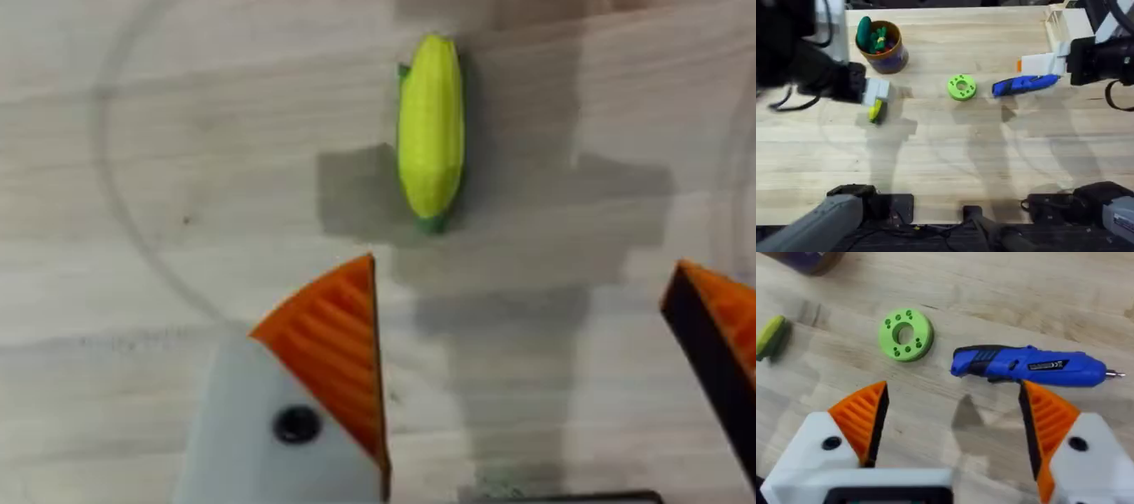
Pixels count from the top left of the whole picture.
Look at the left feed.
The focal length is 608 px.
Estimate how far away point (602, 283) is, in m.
0.337
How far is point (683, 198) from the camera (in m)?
0.324
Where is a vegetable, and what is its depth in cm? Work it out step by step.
Location: (429, 126)
Edges: (431, 33), (431, 231)
Span in the image = 231 - 33 = 198 px
Real span: about 10.0 cm
Depth = focal length * real span / span in the image = 608 * 10.0 / 198 = 30.7 cm
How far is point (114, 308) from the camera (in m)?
0.359
